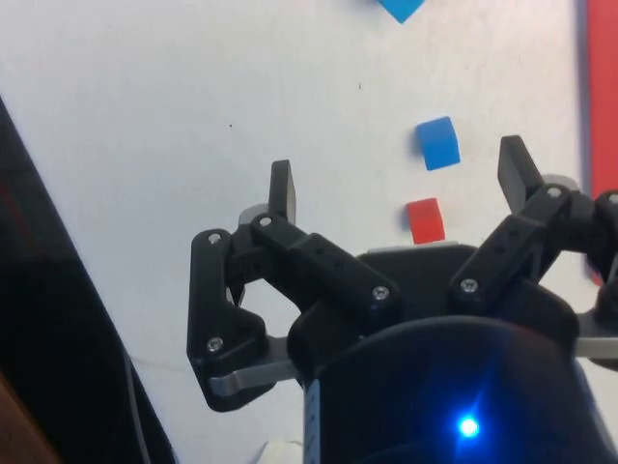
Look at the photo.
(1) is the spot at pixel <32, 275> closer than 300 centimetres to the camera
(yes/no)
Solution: Yes
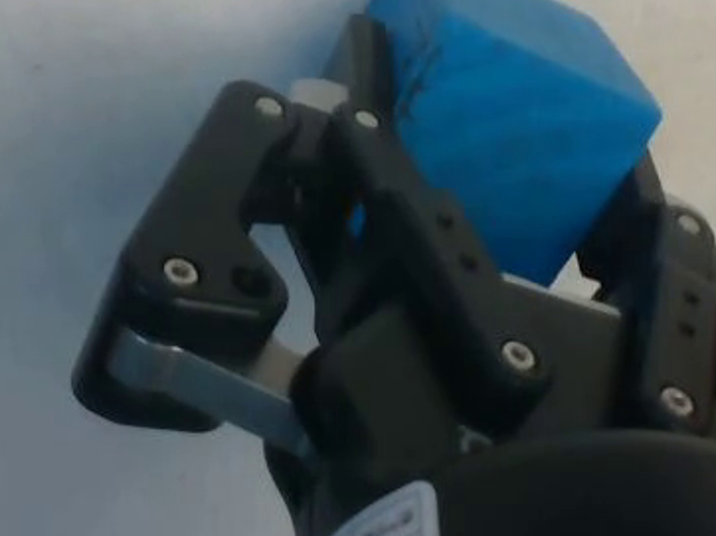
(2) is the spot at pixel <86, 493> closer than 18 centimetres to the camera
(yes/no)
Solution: No
